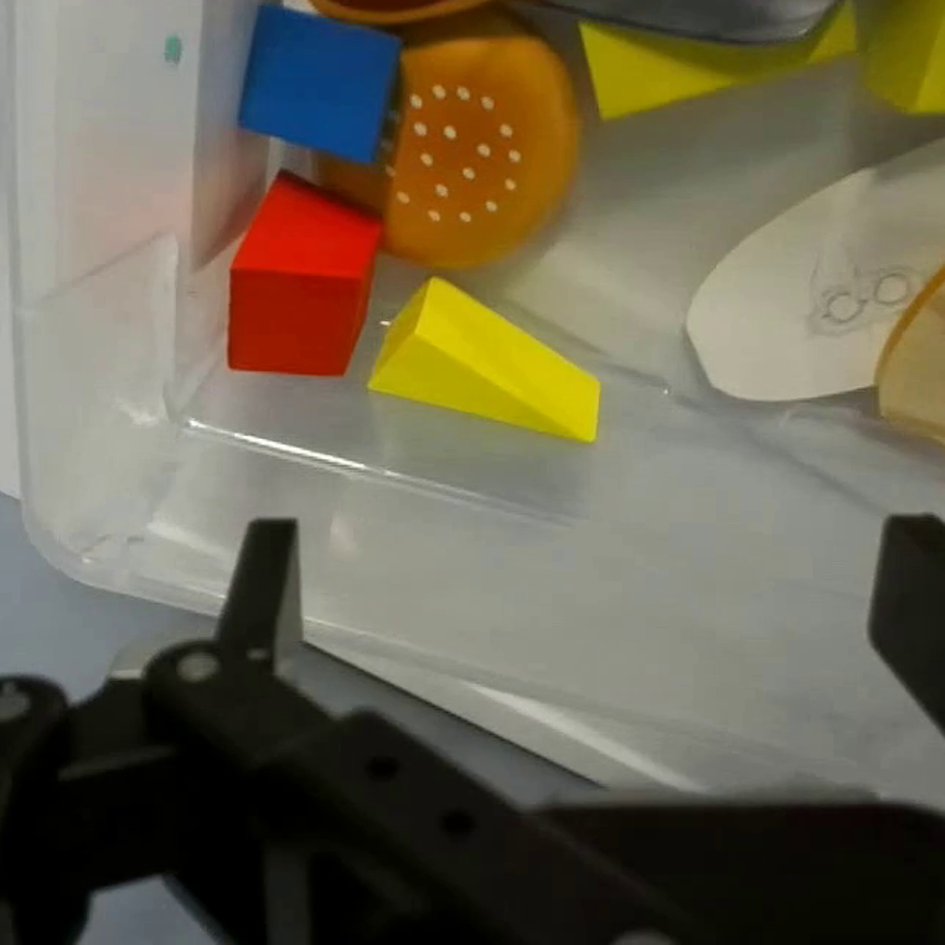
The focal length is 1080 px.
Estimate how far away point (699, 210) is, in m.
0.30
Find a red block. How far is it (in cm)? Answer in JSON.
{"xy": [300, 279], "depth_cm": 27.1}
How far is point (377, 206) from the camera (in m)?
0.28
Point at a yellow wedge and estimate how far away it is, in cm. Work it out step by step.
Location: (482, 364)
Edges: (479, 419), (504, 318)
Size in pixels = sqrt((504 - 479)^2 + (419 - 318)^2) = 104 px
Actual size: about 3.1 cm
Distance from the camera = focal length * actual size / size in pixels = 1080 * 3.1 / 104 = 32.2 cm
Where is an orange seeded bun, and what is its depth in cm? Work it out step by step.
Location: (482, 162)
Edges: (390, 253), (540, 37)
Size in pixels = sqrt((540 - 390)^2 + (253 - 37)^2) = 263 px
Actual size: about 6.7 cm
Distance from the camera = focal length * actual size / size in pixels = 1080 * 6.7 / 263 = 27.5 cm
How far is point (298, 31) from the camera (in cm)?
25.4
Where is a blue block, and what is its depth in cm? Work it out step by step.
Location: (323, 84)
Edges: (247, 65), (391, 103)
Size in pixels = sqrt((391 - 247)^2 + (103 - 65)^2) = 149 px
Actual size: about 3.7 cm
Distance from the camera = focal length * actual size / size in pixels = 1080 * 3.7 / 149 = 26.8 cm
